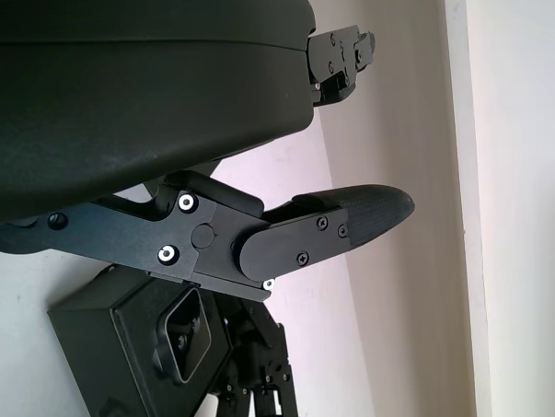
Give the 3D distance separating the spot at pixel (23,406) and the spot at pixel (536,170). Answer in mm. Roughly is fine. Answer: approximately 602 mm
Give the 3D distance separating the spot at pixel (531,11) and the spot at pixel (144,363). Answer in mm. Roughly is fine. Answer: approximately 563 mm
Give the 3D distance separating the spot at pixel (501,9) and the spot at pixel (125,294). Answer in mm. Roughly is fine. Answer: approximately 539 mm
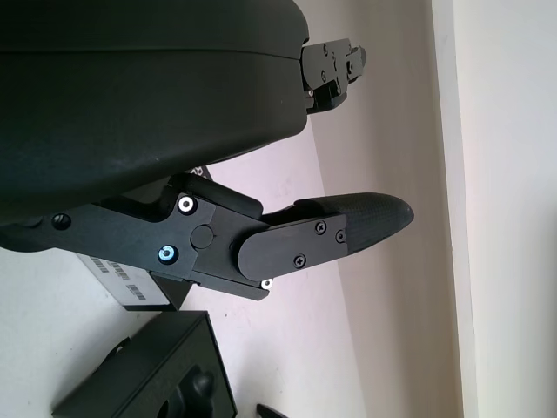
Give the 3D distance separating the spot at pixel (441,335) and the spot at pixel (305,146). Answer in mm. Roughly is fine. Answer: approximately 435 mm
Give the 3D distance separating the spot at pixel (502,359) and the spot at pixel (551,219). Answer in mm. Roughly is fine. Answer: approximately 285 mm
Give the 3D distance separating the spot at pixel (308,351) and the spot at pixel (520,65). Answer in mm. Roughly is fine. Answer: approximately 476 mm
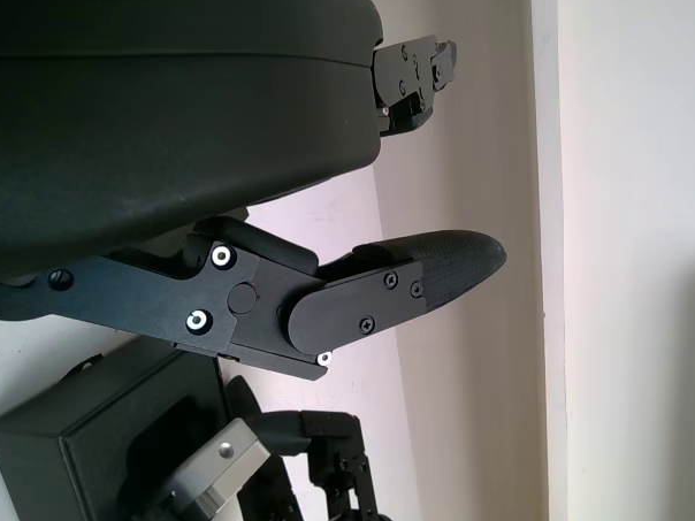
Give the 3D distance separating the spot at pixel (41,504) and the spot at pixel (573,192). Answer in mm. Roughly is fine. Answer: approximately 547 mm
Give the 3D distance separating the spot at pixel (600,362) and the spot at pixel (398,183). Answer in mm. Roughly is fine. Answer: approximately 352 mm
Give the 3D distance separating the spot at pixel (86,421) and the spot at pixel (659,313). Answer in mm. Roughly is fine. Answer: approximately 614 mm
